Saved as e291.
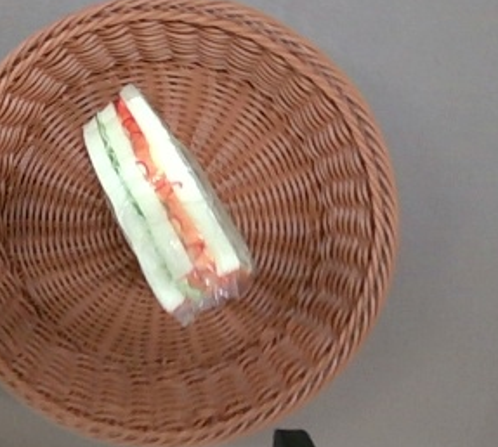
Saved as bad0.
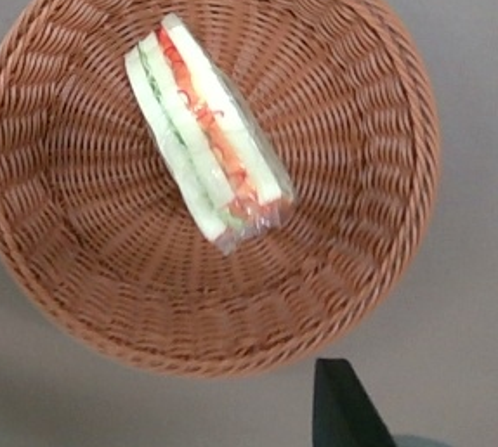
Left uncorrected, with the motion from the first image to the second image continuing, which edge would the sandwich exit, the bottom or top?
top

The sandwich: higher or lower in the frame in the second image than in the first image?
higher

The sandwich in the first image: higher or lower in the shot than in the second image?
lower

